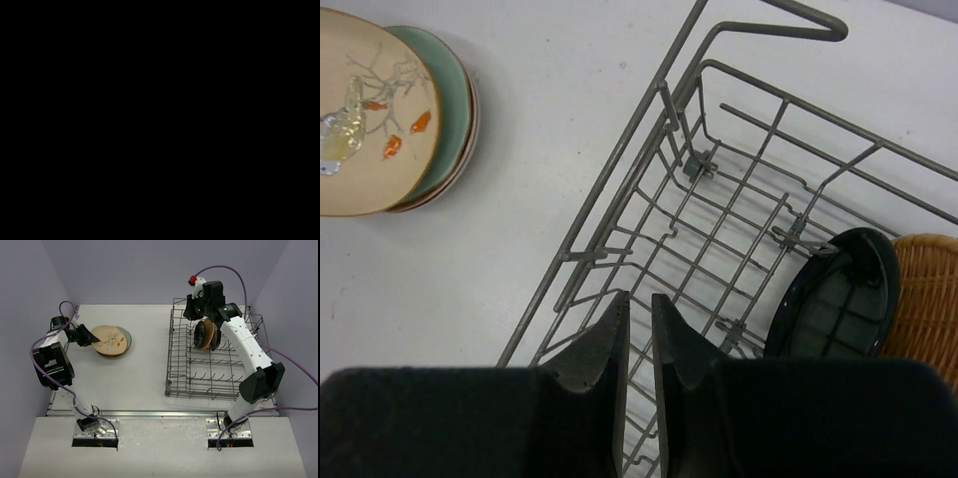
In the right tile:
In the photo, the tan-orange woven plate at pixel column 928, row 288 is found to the right of the gripper.
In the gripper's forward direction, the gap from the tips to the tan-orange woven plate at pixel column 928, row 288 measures 0.05m.
